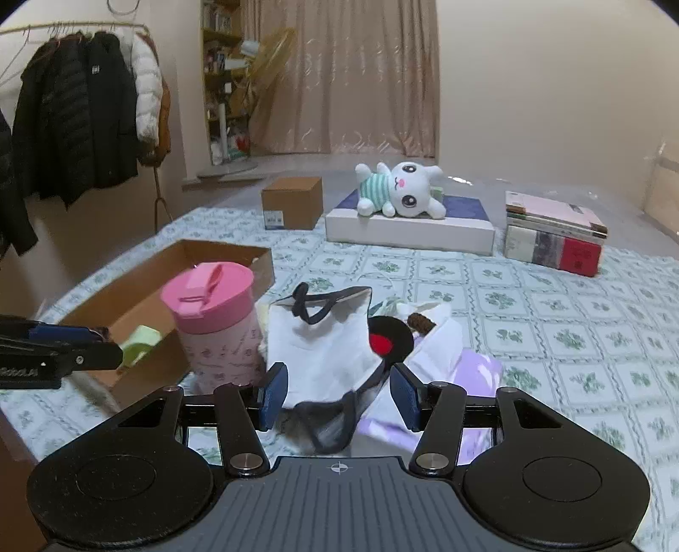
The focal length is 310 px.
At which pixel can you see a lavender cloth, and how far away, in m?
(475,370), 0.257 m

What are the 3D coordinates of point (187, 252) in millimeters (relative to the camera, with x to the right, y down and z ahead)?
(-299, -83, 579)

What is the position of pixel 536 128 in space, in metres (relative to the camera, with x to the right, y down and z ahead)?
(0.915, -0.763, 1.107)

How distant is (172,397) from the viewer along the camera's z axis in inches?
3.15

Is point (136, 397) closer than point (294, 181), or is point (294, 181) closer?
point (136, 397)

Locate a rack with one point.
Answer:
(85,23)

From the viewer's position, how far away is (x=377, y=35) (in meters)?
1.628

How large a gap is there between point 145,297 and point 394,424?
49.2cm

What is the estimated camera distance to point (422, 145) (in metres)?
1.918

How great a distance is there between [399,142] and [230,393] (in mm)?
2261

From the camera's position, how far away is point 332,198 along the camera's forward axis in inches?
38.45

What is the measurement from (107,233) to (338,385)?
169.7 centimetres

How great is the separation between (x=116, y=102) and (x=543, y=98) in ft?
5.869

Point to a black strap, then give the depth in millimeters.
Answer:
[331, 421], 248 millimeters

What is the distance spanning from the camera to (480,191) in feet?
3.491

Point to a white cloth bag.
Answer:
(323, 340)

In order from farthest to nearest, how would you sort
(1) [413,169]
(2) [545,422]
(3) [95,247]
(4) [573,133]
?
(3) [95,247] > (4) [573,133] > (1) [413,169] > (2) [545,422]

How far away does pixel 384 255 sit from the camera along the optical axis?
0.619 meters

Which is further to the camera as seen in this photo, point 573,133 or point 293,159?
point 293,159

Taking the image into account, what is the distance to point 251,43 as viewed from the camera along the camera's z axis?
1424 millimetres

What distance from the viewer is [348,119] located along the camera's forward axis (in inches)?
78.75
